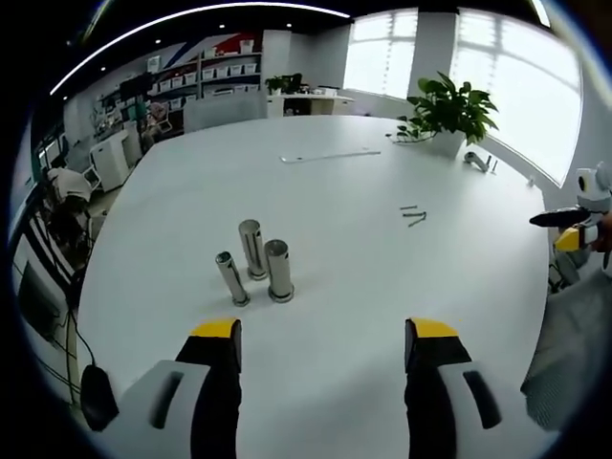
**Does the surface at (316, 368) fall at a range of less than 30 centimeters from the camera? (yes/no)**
yes

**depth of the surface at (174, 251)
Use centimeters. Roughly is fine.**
about 22 centimeters

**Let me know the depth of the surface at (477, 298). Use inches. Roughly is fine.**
about 8 inches

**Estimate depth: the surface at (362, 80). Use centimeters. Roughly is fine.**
about 291 centimeters

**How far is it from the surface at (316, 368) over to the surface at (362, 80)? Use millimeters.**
about 4136 millimeters

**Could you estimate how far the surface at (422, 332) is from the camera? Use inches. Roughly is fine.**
about 3 inches

